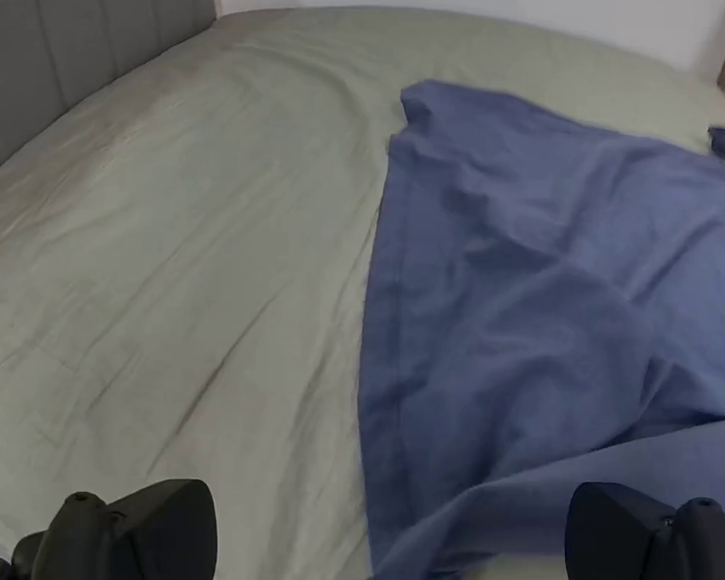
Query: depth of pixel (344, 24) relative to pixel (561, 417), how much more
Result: Roughly 55.8cm
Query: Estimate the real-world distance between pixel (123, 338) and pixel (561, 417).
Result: Roughly 23.5cm
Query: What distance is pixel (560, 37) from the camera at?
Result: Roughly 77.7cm
